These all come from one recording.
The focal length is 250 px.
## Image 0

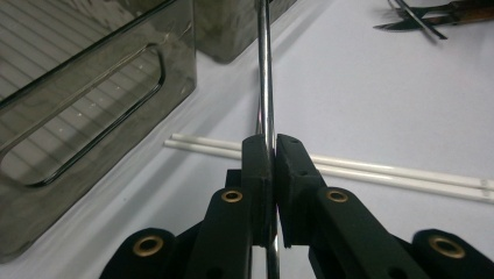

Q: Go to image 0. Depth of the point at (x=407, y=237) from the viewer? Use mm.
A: 155
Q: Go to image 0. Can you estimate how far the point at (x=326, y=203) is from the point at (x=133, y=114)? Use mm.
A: 115
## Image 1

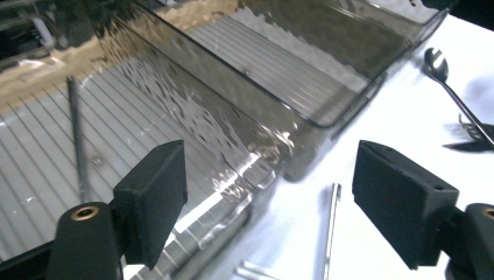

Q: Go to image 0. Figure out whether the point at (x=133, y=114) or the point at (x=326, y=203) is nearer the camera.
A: point at (x=326, y=203)
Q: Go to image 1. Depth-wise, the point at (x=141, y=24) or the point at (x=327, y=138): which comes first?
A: point at (x=327, y=138)
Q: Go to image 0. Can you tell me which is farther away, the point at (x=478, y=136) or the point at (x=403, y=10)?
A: point at (x=403, y=10)
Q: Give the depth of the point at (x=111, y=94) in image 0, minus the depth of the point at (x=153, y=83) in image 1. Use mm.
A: -55
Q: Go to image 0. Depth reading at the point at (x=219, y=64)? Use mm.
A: 208
